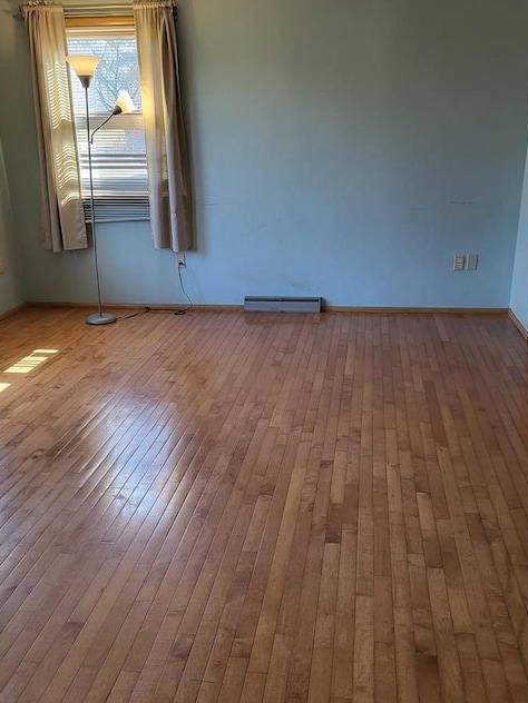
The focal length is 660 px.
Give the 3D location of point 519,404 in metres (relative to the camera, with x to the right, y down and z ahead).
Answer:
(1.42, 0.30, 3.65)

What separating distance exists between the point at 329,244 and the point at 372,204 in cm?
46

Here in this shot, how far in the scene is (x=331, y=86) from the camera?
5112 millimetres

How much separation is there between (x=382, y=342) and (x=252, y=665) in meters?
3.23

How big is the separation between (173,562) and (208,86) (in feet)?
13.2

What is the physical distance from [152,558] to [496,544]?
1270mm

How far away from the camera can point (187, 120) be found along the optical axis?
531 cm

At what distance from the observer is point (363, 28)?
497cm

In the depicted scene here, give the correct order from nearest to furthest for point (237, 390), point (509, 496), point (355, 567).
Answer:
point (355, 567) < point (509, 496) < point (237, 390)

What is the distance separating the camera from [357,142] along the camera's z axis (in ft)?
17.1

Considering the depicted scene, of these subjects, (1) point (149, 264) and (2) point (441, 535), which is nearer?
(2) point (441, 535)

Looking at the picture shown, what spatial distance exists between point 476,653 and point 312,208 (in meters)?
4.05

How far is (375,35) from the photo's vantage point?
16.3 ft

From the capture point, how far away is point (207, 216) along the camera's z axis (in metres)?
5.52

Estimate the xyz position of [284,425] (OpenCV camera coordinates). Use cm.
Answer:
(11, 39, 345)

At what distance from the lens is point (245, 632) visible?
199 centimetres

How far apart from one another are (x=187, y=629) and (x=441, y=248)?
13.4 ft

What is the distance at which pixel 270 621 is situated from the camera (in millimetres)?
2032

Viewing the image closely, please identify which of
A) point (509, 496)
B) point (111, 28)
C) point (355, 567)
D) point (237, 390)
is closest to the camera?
point (355, 567)

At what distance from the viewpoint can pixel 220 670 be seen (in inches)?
72.7

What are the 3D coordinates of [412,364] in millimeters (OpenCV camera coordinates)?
(978, 88, 4336)

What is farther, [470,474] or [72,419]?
[72,419]

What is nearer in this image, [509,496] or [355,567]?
[355,567]
